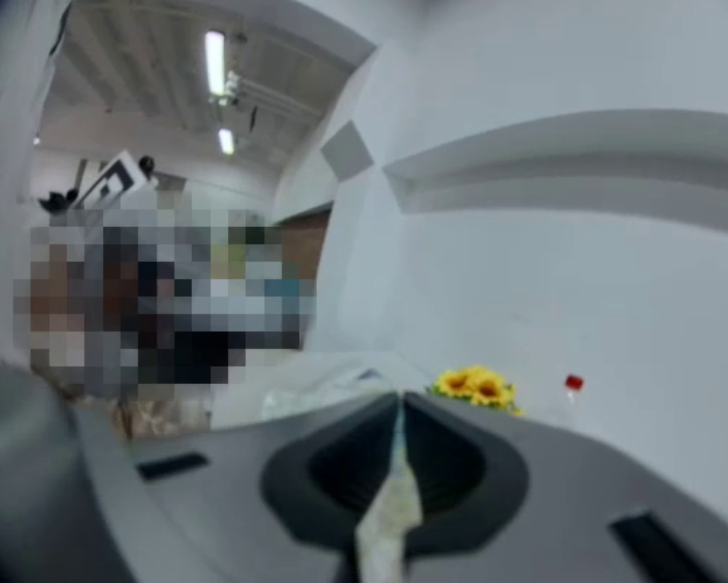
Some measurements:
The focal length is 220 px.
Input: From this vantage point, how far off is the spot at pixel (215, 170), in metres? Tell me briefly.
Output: In camera coordinates, the spot at pixel (215, 170) has a depth of 4.667m.
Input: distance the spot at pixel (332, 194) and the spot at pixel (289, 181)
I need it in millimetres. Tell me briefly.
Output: The distance separating the spot at pixel (332, 194) and the spot at pixel (289, 181) is roughly 2582mm.
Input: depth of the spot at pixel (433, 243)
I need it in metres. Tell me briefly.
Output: The range from the camera to the spot at pixel (433, 243) is 0.730m.
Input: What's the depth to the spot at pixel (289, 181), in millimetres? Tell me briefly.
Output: Measured from the camera, the spot at pixel (289, 181) is 3483mm away.
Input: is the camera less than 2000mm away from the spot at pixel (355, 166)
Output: Yes.
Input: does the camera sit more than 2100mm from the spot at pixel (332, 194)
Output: No.
